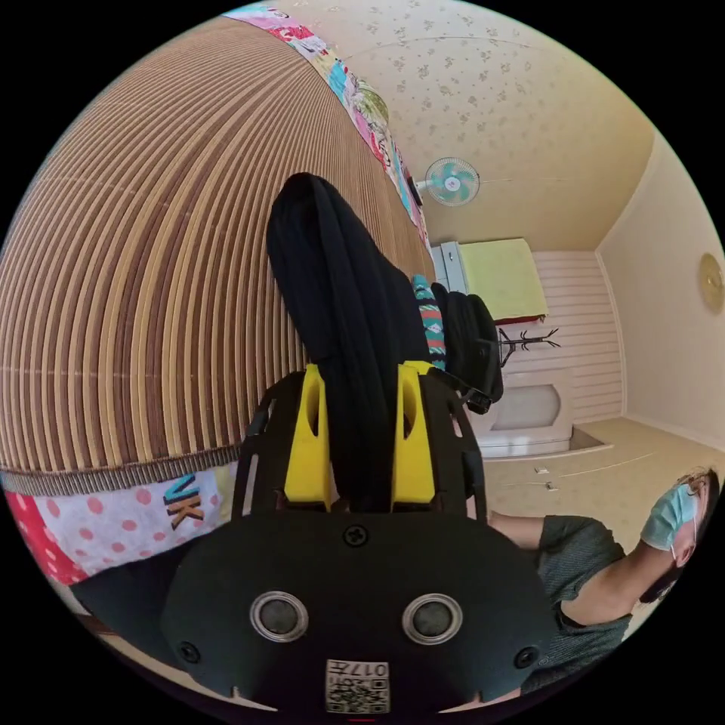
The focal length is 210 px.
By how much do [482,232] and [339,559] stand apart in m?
3.19

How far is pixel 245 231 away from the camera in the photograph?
0.18 metres

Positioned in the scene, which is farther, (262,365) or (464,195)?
(464,195)

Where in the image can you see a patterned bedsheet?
(129, 513)

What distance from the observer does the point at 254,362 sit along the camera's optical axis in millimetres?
191

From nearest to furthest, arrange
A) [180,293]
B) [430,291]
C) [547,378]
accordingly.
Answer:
[180,293], [430,291], [547,378]

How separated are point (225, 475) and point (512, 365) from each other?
3296mm

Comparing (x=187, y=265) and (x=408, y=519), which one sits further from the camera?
(x=187, y=265)

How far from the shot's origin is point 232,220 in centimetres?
16.1

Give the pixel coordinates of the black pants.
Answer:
(344, 318)

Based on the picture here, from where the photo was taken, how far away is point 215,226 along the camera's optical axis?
14.5cm

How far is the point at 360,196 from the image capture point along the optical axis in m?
0.46

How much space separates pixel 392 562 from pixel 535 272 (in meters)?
3.32

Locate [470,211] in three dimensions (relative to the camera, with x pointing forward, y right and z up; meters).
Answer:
(1.838, 1.186, 1.804)

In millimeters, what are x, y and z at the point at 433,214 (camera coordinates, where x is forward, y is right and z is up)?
(1939, 760, 1761)

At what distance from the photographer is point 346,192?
1.252 feet

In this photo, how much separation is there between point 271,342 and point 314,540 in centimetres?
20.4

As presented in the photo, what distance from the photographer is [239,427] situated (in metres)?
0.17

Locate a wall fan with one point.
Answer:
[450, 181]

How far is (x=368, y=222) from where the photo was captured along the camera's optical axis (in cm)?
48.9
